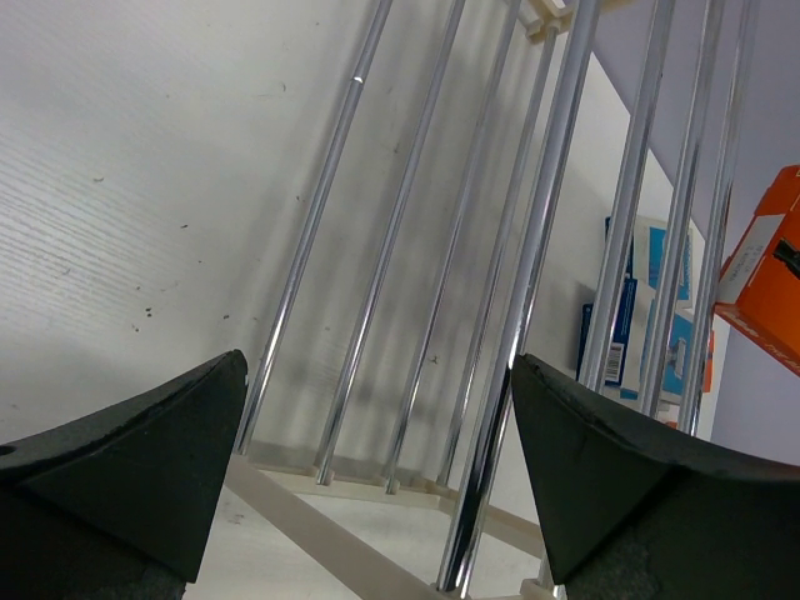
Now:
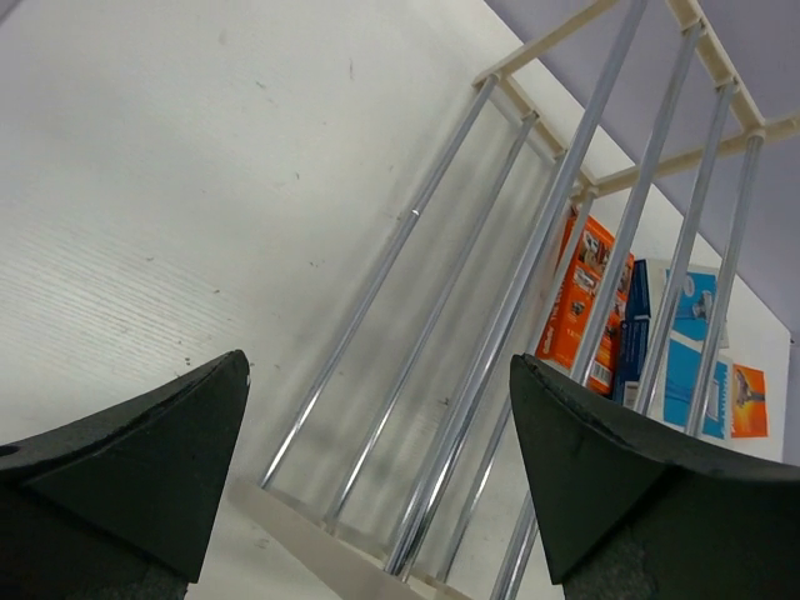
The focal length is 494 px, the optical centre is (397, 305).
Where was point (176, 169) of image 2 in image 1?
[130, 62]
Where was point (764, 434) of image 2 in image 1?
[708, 389]
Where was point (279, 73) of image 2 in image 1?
out of view
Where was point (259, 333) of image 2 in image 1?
[235, 279]
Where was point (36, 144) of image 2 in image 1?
out of view
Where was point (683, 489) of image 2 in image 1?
on the gripper
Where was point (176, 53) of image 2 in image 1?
out of view
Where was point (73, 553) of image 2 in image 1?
on the gripper
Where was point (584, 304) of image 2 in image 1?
hidden
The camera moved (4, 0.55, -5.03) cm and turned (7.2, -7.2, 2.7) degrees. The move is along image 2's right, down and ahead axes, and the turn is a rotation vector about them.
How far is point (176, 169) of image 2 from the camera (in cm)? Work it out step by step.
Same point in image 1: (130, 62)
Lens distortion: small
Without the rotation = (130, 62) rotated by (-7.2, 7.2, -2.7) degrees = (208, 156)
Shift in x = 208 - 176 = 32 px
Pixels from centre = 208 - 397 = -189 px
Depth = (focal length * move right - pixels from centre * move ahead) / shift = (494 * 4 - (-189) * (-5.03)) / 32 = (1976 - 950.67) / 32 = 1025.33 / 32 = 32.0 cm
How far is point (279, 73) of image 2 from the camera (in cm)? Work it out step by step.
Same point in image 1: out of view, so can't triangulate
Depth by eye: about 38.0 cm
